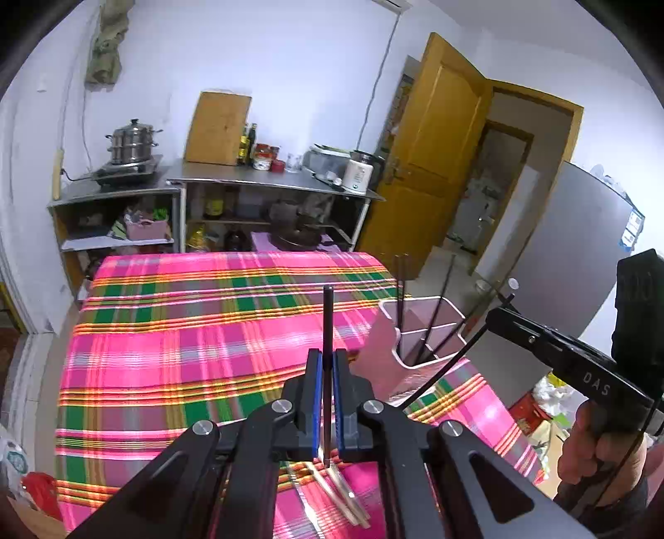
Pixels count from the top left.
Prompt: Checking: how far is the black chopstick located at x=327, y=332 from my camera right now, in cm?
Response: Relative to the camera, the black chopstick located at x=327, y=332 sits at a depth of 11.8 cm.

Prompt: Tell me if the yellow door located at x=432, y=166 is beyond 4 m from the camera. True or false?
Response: false

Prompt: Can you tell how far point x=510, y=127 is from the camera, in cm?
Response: From where the picture was taken, point x=510, y=127 is about 201.3 cm away.

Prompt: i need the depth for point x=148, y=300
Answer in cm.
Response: Relative to the camera, point x=148, y=300 sits at a depth of 38.8 cm.

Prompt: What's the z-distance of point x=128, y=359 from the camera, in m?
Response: Point x=128, y=359 is at a depth of 0.285 m.

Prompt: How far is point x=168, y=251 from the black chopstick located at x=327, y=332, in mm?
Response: Taking depth into account, point x=168, y=251 and the black chopstick located at x=327, y=332 are 1301 mm apart.

